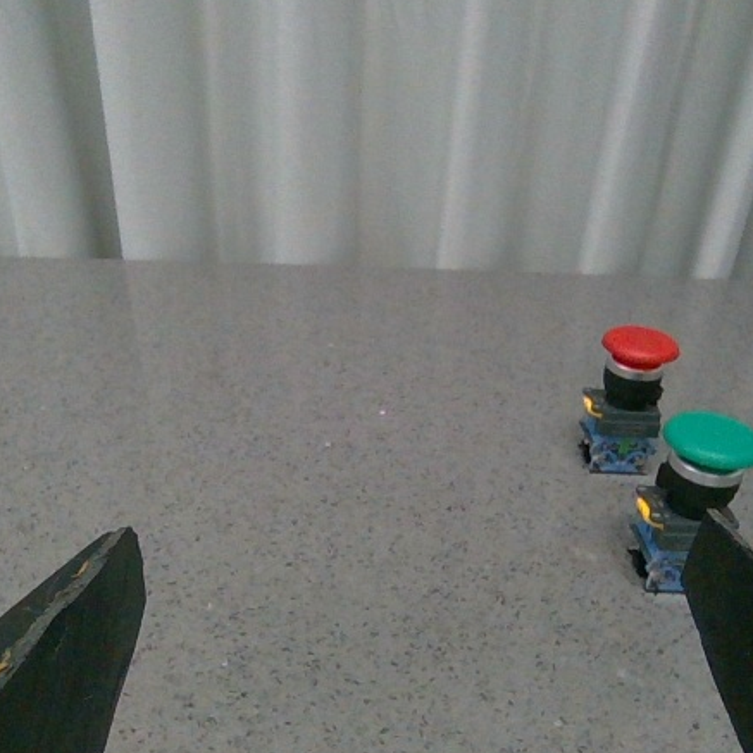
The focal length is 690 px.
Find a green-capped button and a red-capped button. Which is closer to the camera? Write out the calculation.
Green-capped button: pixel (714, 441), depth: about 27.1 cm
Red-capped button: pixel (638, 347), depth: about 34.9 cm
Depths: 27.1 < 34.9
Closer: green-capped button
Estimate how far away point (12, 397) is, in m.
0.450
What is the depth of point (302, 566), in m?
0.314
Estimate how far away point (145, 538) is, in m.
0.329
